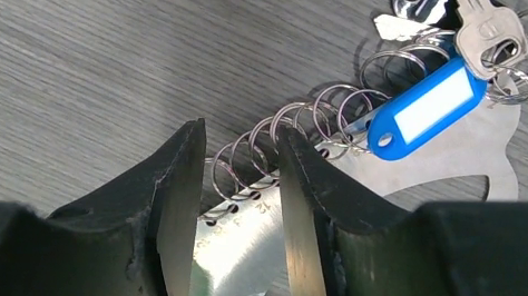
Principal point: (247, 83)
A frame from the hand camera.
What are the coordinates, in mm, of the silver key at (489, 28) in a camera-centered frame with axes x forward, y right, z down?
(143, 80, -18)
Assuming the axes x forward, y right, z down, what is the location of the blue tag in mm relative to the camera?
(145, 58, 9)
